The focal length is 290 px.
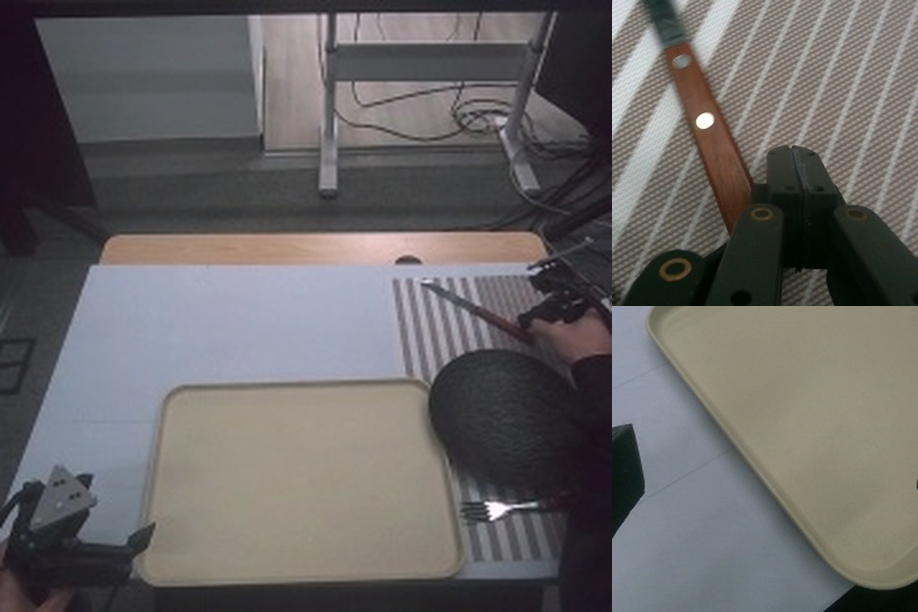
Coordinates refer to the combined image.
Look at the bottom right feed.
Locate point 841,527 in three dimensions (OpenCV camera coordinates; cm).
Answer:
(4.4, 3.9, 16.3)

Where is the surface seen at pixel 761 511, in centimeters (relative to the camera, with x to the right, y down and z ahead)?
(-0.2, 3.1, 16.7)

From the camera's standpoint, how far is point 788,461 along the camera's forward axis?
179mm

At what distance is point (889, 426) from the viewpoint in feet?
0.630

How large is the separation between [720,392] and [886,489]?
126mm

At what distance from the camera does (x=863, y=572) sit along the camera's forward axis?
15.3 cm

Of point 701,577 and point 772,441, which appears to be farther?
point 772,441

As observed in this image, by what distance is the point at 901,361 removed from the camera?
8.43 inches

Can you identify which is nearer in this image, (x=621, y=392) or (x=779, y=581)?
(x=779, y=581)

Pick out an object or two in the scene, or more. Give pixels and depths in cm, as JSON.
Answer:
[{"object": "cream tray", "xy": [850, 422], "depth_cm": 19.2}]

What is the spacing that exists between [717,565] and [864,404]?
14.2cm

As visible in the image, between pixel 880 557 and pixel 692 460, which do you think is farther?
pixel 692 460

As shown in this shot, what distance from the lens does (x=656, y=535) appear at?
16.0 cm

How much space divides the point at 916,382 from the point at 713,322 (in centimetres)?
16.1

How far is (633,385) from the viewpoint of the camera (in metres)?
0.202

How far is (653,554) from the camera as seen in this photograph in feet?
0.509

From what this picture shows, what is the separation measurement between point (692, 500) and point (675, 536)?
22 millimetres

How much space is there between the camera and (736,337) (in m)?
0.221
